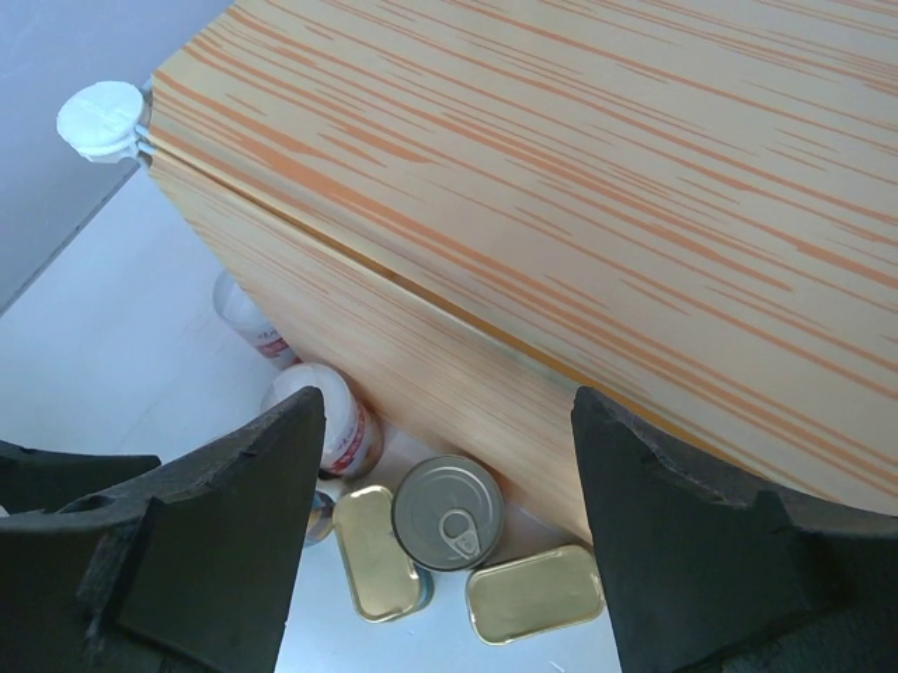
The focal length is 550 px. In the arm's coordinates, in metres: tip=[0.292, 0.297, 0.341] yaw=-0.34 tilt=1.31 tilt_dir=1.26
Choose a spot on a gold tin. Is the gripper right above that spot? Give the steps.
Gold tin: pixel (543, 592)
Where the gripper would land: (484, 502)
Offset right in the image ≈ 0.038 m
Offset up in the image ≈ -0.056 m
Image right, in the arm's axes = (cos(yaw), sin(yaw)) = (cos(-0.34), sin(-0.34)) = (0.943, -0.333)
Image up, in the arm's axes = (-sin(yaw), cos(yaw)) = (0.333, 0.943)
Move = offset right * image right + offset up * image up = 0.038 * (0.943, -0.333) + (-0.056) * (0.333, 0.943) = (0.017, -0.065) m
Goal = tip + move = (0.292, 0.297) + (0.017, -0.065) = (0.309, 0.232) m
Distance to move = sqrt(0.017^2 + (-0.065)^2) = 0.067 m
Lined up (within 0.02 m)? 0.067 >= 0.02, so no
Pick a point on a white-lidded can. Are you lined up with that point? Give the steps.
White-lidded can: pixel (354, 440)
Where the gripper would land: (484, 502)
Offset right in the image ≈ -0.097 m
Offset up in the image ≈ 0.049 m
Image right, in the arm's axes = (cos(yaw), sin(yaw)) = (cos(-0.34), sin(-0.34)) = (0.943, -0.333)
Image up, in the arm's axes = (-sin(yaw), cos(yaw)) = (0.333, 0.943)
Move = offset right * image right + offset up * image up = -0.097 * (0.943, -0.333) + 0.049 * (0.333, 0.943) = (-0.075, 0.079) m
Goal = tip + move = (0.292, 0.297) + (-0.075, 0.079) = (0.217, 0.376) m
Distance to move = sqrt((-0.075)^2 + 0.079^2) = 0.109 m
Lined up (within 0.02 m)? 0.109 >= 0.02, so no
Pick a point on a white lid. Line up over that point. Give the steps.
White lid: pixel (98, 119)
Where the gripper would land: (484, 502)
Offset right in the image ≈ -0.146 m
Offset up in the image ≈ 0.127 m
Image right, in the arm's axes = (cos(yaw), sin(yaw)) = (cos(-0.34), sin(-0.34)) = (0.943, -0.333)
Image up, in the arm's axes = (-sin(yaw), cos(yaw)) = (0.333, 0.943)
Move = offset right * image right + offset up * image up = -0.146 * (0.943, -0.333) + 0.127 * (0.333, 0.943) = (-0.095, 0.168) m
Goal = tip + move = (0.292, 0.297) + (-0.095, 0.168) = (0.197, 0.465) m
Distance to move = sqrt((-0.095)^2 + 0.168^2) = 0.193 m
Already lined up (within 0.02 m)? 0.193 >= 0.02, so no
